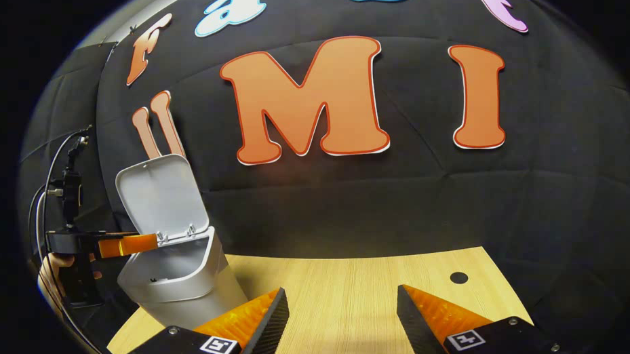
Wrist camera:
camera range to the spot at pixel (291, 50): 451 mm
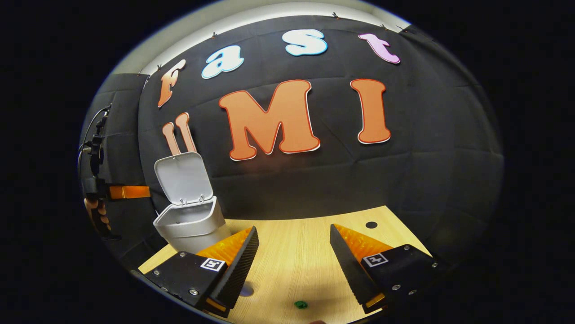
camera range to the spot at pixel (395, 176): 577 mm
